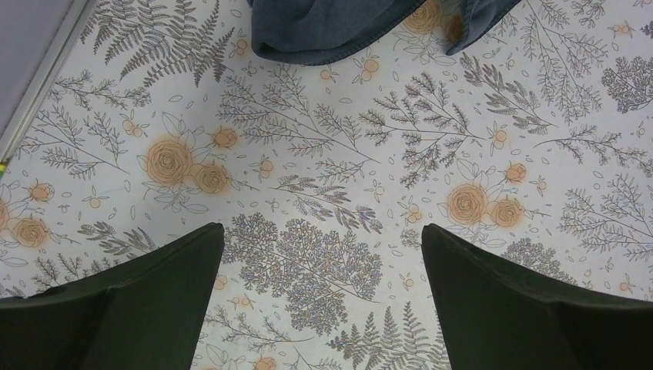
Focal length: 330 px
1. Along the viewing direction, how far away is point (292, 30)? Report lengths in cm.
26.7 cm
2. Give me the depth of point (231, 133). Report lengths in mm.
299 mm
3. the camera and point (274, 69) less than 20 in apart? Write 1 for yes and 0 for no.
1
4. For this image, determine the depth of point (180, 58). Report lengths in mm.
291 mm
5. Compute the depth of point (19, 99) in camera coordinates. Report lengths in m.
0.288 m
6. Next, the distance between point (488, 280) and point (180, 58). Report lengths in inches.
11.8 in
